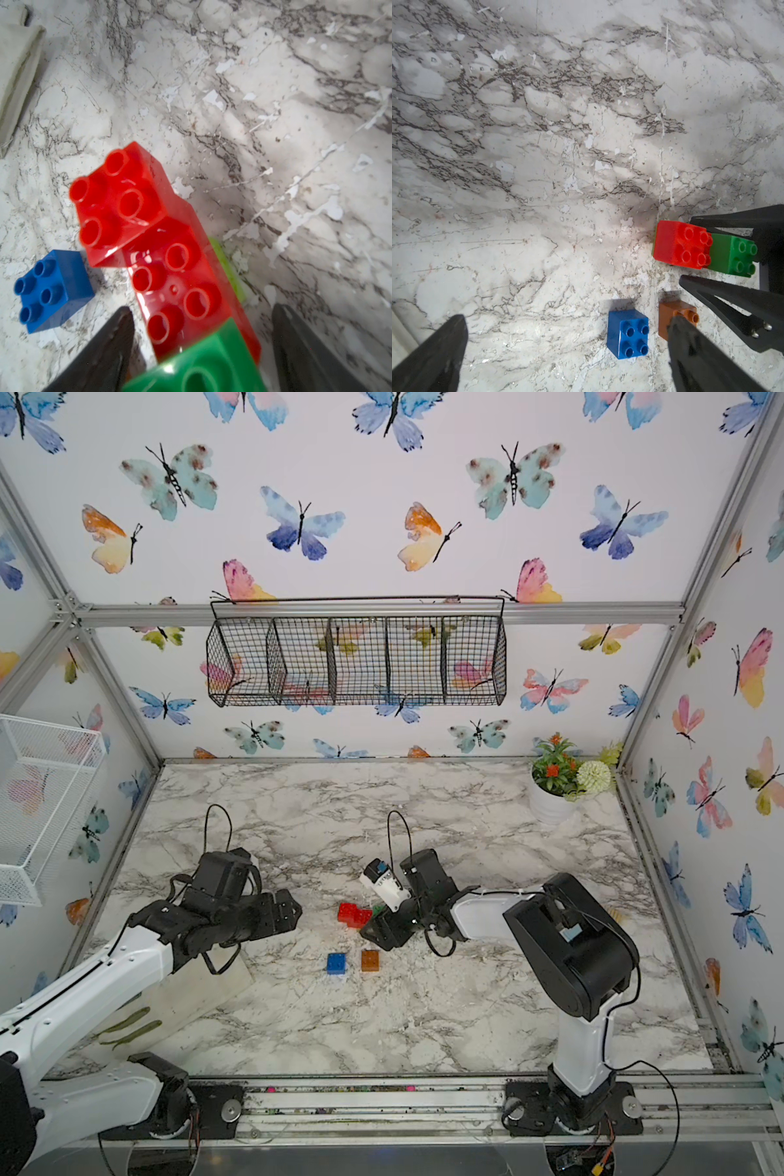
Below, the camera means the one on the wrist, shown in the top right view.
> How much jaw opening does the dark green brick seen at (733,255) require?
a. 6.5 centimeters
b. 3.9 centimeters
b
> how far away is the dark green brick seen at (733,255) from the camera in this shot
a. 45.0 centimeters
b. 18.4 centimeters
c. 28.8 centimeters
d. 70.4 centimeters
b
